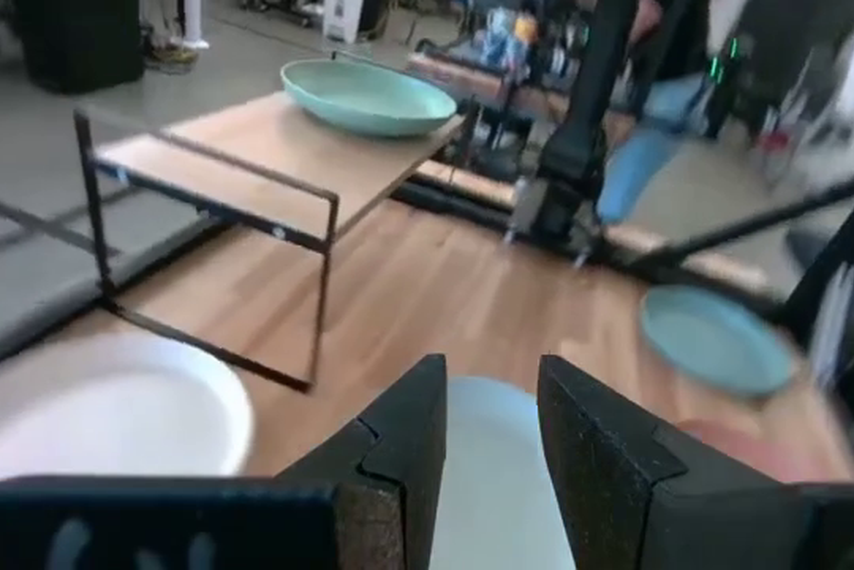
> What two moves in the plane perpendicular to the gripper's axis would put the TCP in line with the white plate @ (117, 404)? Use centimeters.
Left by 26.2 cm, down by 15.5 cm
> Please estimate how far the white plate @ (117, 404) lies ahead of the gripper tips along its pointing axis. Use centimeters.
23.1 cm
